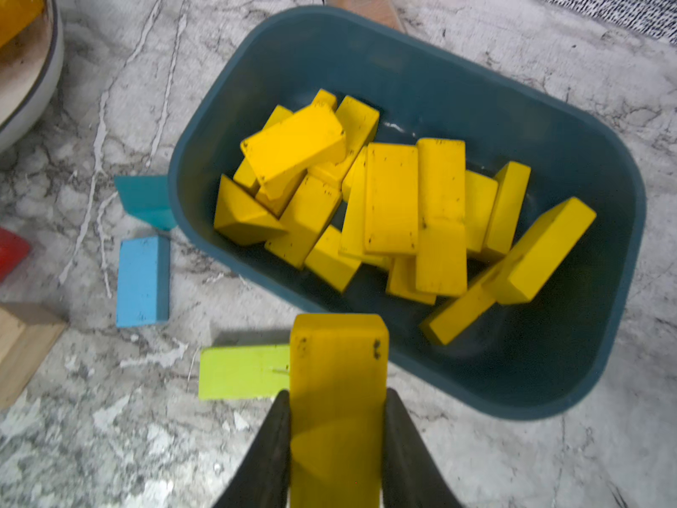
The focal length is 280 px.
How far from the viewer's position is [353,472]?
81 millimetres

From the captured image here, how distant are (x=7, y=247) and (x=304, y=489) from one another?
266 mm

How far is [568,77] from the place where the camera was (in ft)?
0.798

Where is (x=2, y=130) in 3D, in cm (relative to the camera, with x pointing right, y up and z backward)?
(-23.5, 8.1, -19.5)

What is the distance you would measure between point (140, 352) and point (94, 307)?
0.048m

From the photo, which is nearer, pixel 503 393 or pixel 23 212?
pixel 503 393

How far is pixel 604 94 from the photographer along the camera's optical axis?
0.239 meters

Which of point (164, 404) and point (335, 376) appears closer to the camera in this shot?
point (335, 376)

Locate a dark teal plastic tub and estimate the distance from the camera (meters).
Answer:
(579, 145), 0.167 meters

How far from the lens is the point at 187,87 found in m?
0.246

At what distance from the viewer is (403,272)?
0.592 ft

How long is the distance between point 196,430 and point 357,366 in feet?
0.564

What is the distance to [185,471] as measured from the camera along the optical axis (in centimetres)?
18.8

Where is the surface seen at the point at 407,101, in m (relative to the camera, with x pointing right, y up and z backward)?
(0.049, 0.101, -0.199)

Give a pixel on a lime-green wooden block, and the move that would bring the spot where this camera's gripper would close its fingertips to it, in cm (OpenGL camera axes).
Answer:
[244, 371], offset (-6.1, -2.2, -8.9)

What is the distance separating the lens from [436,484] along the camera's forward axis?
62 mm

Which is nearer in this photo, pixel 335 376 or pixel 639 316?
pixel 335 376

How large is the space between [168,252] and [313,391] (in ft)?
0.611

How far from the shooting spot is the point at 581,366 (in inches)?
5.52
